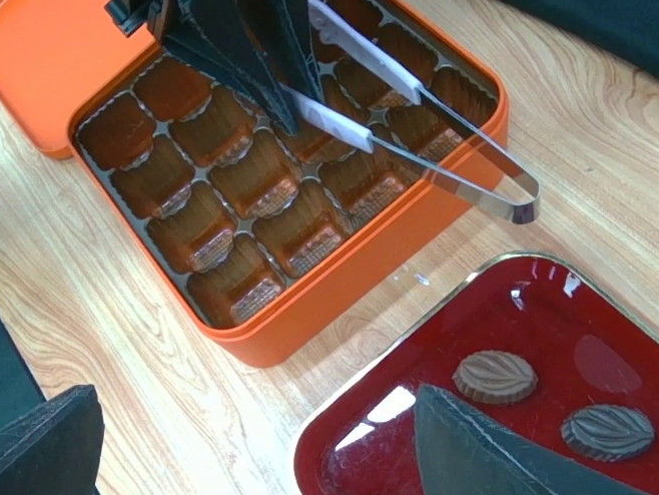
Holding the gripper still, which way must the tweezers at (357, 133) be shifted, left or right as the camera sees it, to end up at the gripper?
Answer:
left
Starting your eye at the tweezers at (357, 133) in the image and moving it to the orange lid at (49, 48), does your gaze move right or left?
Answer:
left
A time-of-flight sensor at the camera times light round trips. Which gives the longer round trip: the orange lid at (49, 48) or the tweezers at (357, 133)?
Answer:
the orange lid
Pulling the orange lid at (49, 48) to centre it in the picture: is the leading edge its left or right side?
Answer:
right
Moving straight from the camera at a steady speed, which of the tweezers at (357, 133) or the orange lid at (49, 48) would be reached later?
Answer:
the orange lid
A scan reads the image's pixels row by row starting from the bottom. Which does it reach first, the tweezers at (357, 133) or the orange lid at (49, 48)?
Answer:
the tweezers
